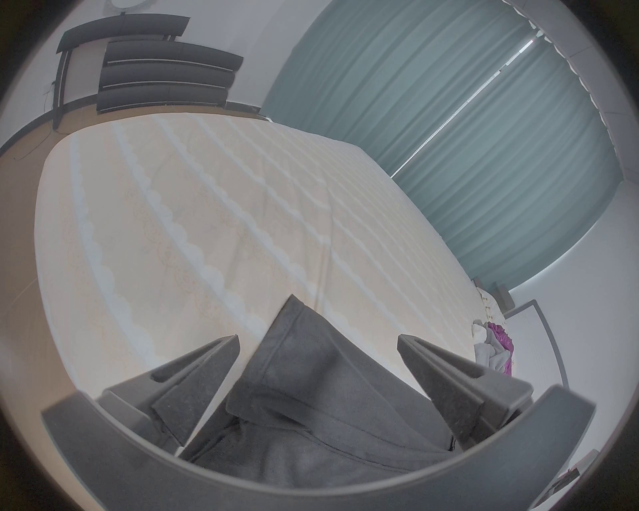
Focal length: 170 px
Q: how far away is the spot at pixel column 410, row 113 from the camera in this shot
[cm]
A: About 107.3 cm
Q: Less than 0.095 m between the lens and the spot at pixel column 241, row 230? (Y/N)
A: N
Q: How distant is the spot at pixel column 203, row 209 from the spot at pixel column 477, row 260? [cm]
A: About 199.9 cm
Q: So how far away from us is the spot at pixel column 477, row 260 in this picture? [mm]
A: About 1288 mm
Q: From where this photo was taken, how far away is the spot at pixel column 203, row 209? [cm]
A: About 16.6 cm
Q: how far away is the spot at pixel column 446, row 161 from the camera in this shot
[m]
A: About 1.106 m
